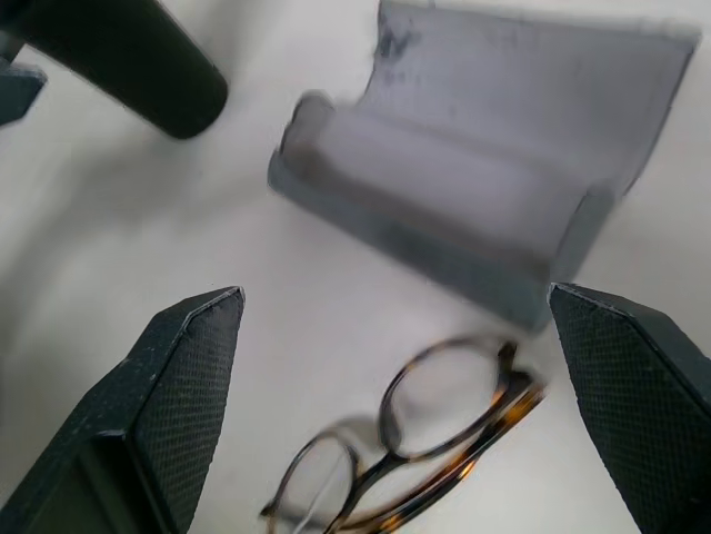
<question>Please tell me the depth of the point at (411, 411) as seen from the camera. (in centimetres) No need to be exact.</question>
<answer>18 cm</answer>
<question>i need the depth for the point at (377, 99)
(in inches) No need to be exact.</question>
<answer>9 in</answer>
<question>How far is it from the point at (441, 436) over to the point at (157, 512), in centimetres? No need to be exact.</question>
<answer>13 cm</answer>
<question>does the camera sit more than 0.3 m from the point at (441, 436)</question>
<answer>No</answer>
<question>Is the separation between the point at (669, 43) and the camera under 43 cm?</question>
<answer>Yes</answer>
